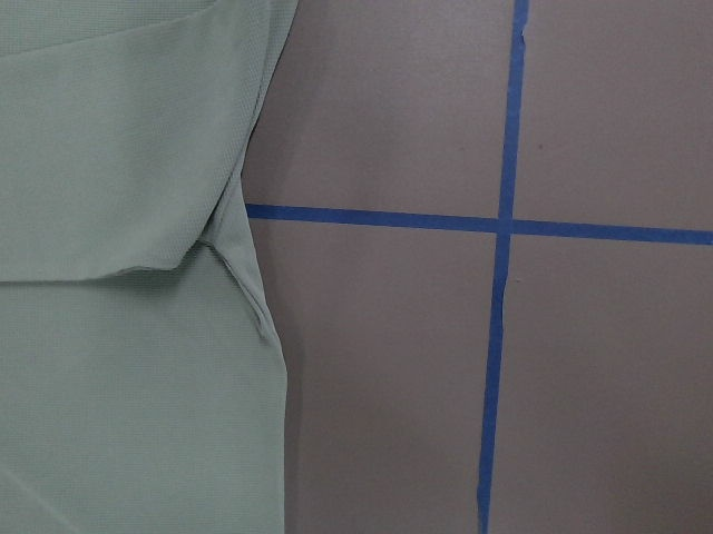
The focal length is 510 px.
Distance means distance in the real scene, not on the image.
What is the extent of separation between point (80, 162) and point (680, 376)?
444 mm

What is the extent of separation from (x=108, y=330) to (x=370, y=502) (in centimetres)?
21.8

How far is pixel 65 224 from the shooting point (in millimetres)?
352

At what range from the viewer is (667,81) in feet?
1.18

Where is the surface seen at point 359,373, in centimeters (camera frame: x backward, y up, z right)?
(-36.1, -7.6, 0.1)

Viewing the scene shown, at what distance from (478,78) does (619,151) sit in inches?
4.39

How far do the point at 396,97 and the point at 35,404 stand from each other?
0.33 m

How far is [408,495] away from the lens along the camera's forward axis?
0.36 meters

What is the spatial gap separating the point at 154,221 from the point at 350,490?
0.751 ft

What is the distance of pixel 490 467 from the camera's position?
0.36 m

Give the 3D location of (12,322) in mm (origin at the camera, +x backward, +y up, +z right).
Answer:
(-353, -39, -237)

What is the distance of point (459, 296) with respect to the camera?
36.0 cm

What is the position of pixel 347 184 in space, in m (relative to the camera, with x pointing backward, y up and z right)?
(-0.358, 0.057, -0.008)

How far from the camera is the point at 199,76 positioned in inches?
13.90

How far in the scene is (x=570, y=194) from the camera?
0.36 meters

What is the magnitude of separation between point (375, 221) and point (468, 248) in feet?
0.22

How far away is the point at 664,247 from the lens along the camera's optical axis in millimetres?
361

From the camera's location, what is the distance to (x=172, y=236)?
33.7 centimetres
